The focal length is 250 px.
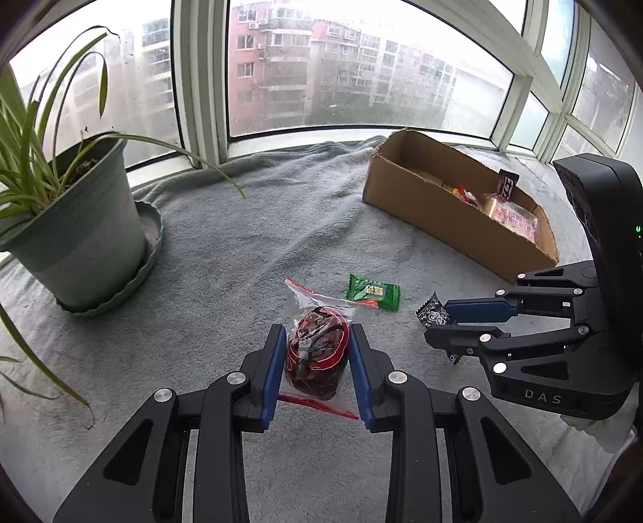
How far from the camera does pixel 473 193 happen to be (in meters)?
0.33

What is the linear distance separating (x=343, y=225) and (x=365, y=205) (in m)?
0.06

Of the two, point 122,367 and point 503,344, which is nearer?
point 503,344

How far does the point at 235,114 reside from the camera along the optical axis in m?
0.29

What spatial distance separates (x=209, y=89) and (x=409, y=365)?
0.33 metres

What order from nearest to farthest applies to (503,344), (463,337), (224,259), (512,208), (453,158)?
(503,344)
(463,337)
(224,259)
(512,208)
(453,158)

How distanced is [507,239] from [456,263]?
65 mm

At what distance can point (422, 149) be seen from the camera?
1.116 feet

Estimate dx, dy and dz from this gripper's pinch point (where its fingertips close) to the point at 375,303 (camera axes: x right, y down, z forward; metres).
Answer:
(0.048, -0.006, 0.063)

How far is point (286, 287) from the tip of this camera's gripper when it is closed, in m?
0.07

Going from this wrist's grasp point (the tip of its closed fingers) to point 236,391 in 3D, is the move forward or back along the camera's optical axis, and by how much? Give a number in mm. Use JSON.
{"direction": "back", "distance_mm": 60}

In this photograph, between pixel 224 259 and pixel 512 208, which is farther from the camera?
pixel 512 208

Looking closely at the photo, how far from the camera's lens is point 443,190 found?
21.2 cm

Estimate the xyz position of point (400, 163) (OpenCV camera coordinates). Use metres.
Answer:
(0.138, -0.170, 0.364)

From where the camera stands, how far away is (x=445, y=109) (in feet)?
1.48

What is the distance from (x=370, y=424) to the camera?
2.57 inches

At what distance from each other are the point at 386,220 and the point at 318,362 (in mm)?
207

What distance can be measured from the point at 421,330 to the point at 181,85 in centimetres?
35.7

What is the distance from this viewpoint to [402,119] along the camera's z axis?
1.414 ft

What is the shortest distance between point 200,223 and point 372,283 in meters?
0.18

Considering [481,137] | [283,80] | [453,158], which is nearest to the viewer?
[283,80]

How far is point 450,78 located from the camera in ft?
1.24

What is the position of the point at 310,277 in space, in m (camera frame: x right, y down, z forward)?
(-0.006, 0.008, 0.208)

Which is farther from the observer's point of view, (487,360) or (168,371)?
(168,371)

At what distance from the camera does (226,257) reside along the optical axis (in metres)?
0.21

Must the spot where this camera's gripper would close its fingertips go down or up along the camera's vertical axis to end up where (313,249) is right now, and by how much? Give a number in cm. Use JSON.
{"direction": "up", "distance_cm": 5.1}

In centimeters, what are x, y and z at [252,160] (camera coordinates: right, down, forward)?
(-8.7, -14.3, 30.2)
